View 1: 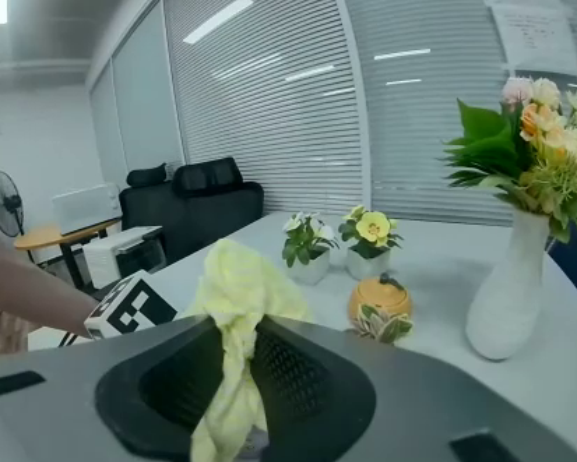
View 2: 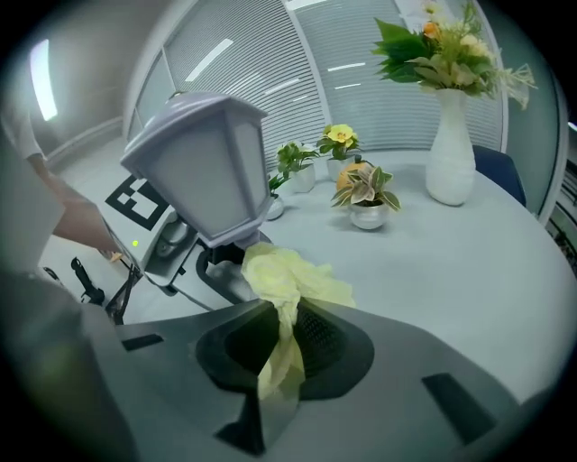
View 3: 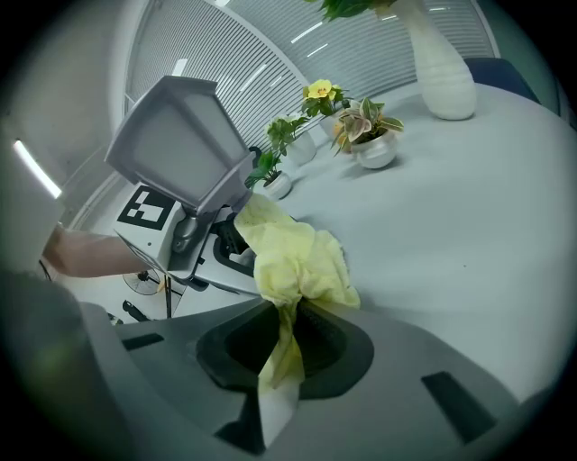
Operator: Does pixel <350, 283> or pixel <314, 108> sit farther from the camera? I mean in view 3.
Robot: pixel <314, 108>
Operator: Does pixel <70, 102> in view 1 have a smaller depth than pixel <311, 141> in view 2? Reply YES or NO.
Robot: NO.
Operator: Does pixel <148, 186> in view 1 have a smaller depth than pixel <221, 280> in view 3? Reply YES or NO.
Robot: NO.
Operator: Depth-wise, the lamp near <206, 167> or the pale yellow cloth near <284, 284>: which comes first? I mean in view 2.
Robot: lamp
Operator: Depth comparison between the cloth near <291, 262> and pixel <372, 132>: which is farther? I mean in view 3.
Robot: pixel <372, 132>
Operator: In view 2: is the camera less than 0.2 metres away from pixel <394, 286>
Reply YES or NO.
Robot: YES.
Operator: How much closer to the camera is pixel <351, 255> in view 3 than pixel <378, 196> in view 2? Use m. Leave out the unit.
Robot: 0.04
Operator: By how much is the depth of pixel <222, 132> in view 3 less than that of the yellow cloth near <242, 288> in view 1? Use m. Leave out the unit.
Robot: 0.05
